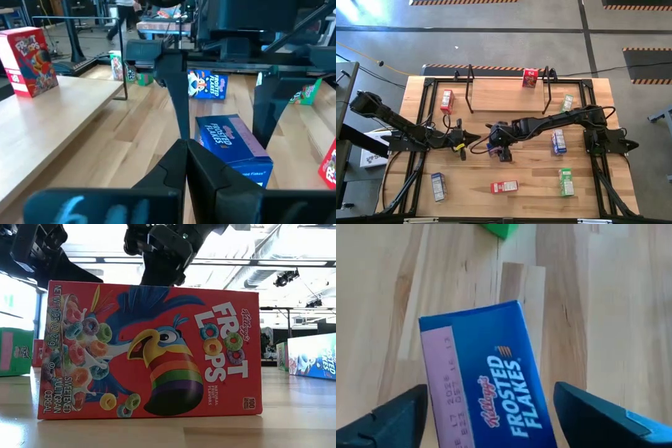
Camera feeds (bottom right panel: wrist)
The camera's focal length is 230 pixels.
The lateral offset of the blue cereal box at x=488, y=405 from the gripper fingertips is 0.4 cm left.
